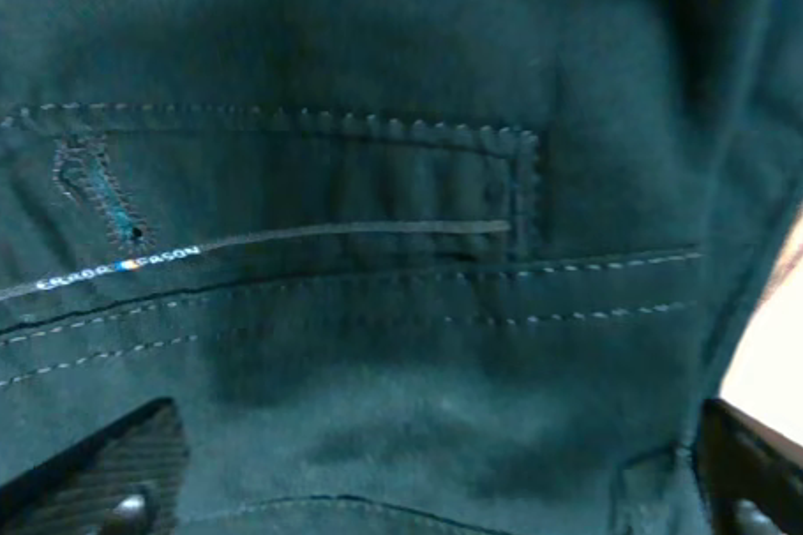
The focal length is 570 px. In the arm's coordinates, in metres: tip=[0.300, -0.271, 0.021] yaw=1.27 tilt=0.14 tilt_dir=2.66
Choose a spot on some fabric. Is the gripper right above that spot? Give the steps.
Fabric: at (346, 170)
Spot straight below the gripper: (436, 342)
Gap right in the picture ≈ -0.018 m
Gap up in the picture ≈ 0.036 m
Picture right, in the arm's axes = (cos(yaw), sin(yaw)) = (cos(1.27), sin(1.27)) = (0.296, 0.955)
Picture up, in the arm's axes = (-sin(yaw), cos(yaw)) = (-0.955, 0.296)
Move = gap right × picture right + gap up × picture up = -0.018 × (0.296, 0.955) + 0.036 × (-0.955, 0.296) = (-0.040, -0.007) m
New position = tip + move = (0.300, -0.271) + (-0.040, -0.007) = (0.260, -0.278) m
Length of the move = √((-0.040)² + (-0.007)²) = 0.041 m
Lined up (within 0.02 m)? 0.041 ≥ 0.02, so no
